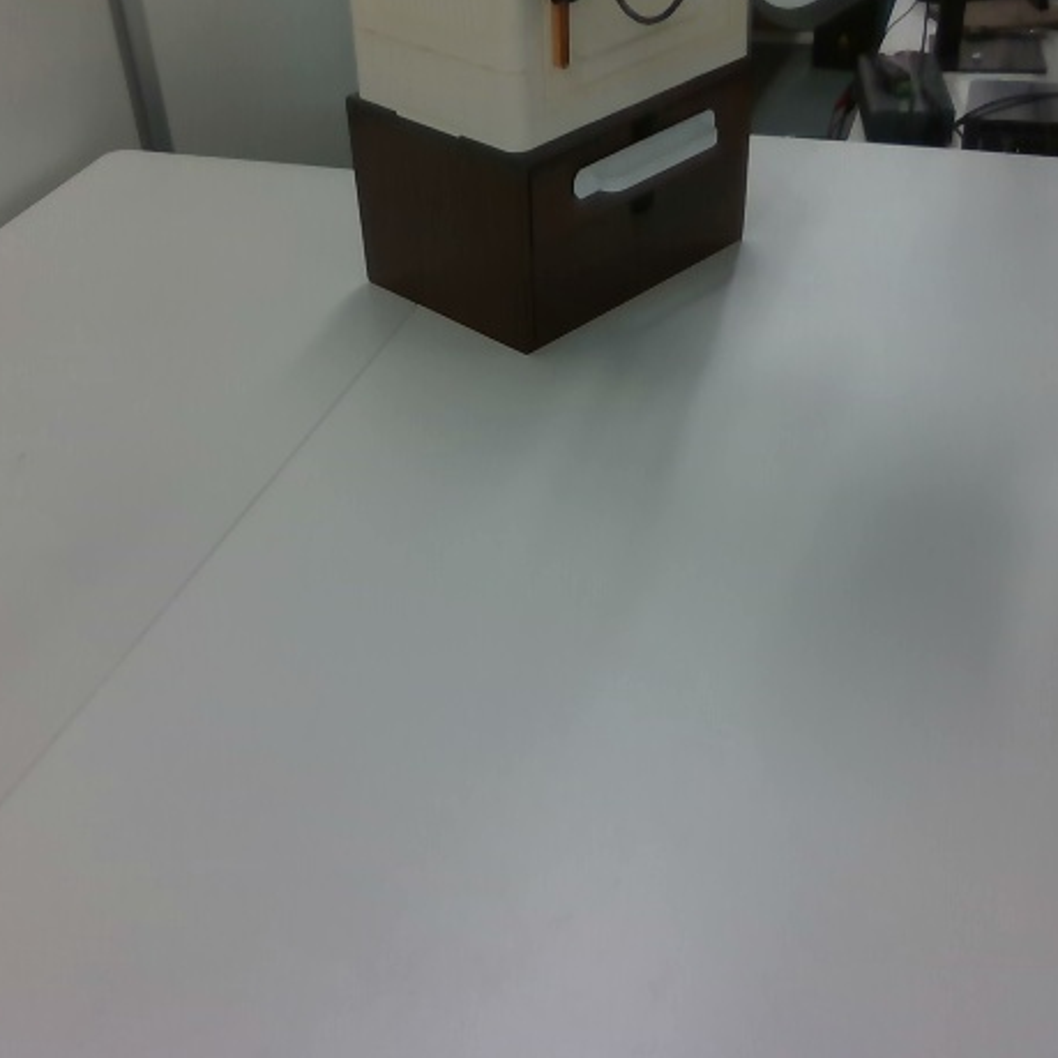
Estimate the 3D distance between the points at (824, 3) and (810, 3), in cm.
0.9
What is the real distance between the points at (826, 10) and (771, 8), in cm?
3.9
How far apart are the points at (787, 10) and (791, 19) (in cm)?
1.0
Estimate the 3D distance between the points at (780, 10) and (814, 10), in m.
0.024
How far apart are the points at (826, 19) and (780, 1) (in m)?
0.036
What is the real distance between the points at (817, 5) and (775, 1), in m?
0.029
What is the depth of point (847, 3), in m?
0.980
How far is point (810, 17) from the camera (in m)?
0.998
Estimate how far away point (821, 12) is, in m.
0.992
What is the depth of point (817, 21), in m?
1.002
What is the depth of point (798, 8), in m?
0.990
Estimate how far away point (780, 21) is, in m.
1.018
